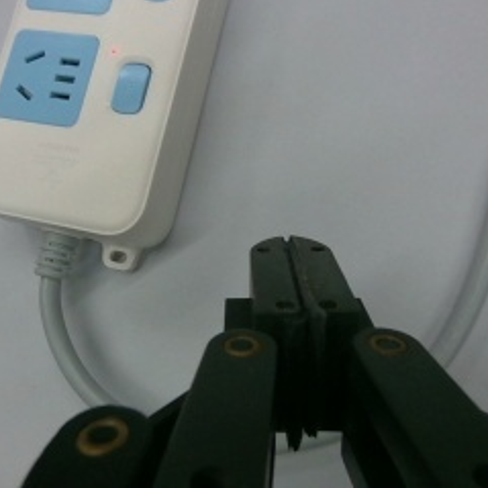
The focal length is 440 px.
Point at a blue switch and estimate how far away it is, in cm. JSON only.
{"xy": [135, 74], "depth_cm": 14.8}
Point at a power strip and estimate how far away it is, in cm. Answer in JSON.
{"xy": [80, 150], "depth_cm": 14.7}
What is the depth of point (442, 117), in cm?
15.8
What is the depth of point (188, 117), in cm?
16.0
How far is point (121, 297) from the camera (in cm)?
16.7
